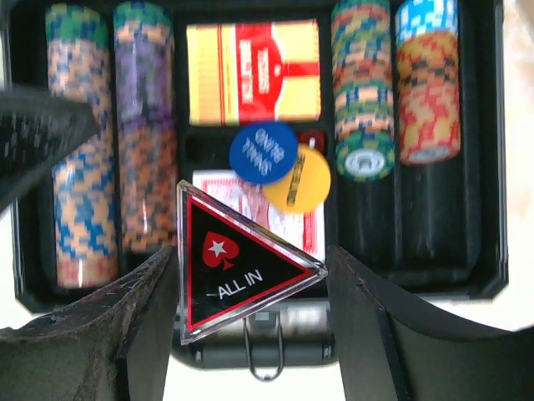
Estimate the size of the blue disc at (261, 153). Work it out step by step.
True size: about 4.7 cm
Endpoints: (229, 153), (297, 153)
Size in pixels = 297 - 229 = 68 px
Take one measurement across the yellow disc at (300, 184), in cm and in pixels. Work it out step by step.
True size: about 4.7 cm
Endpoints: (279, 209), (324, 158)
Size in pixels = sqrt((324 - 279)^2 + (209 - 158)^2) = 68 px
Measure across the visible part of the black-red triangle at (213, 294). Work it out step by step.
True size: about 4.6 cm
Endpoints: (192, 330), (251, 233)
Size in pixels = sqrt((251 - 192)^2 + (330 - 233)^2) = 114 px
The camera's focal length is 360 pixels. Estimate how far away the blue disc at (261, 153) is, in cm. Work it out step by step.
Distance from the camera = focal length * true size / size in pixels = 360 * 4.7 / 68 = 24.9 cm
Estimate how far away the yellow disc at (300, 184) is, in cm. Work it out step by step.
Distance from the camera = focal length * true size / size in pixels = 360 * 4.7 / 68 = 24.9 cm
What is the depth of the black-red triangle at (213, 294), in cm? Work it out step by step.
Distance from the camera = focal length * true size / size in pixels = 360 * 4.6 / 114 = 14.5 cm
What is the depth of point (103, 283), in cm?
24.0
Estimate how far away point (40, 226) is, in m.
0.242
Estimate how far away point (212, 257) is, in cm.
13.9
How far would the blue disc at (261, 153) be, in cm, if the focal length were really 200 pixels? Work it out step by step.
Distance from the camera = focal length * true size / size in pixels = 200 * 4.7 / 68 = 13.8 cm
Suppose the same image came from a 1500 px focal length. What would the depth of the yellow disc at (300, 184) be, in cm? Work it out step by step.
Distance from the camera = focal length * true size / size in pixels = 1500 * 4.7 / 68 = 103.7 cm
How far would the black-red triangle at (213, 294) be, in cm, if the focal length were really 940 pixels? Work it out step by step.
Distance from the camera = focal length * true size / size in pixels = 940 * 4.6 / 114 = 37.9 cm
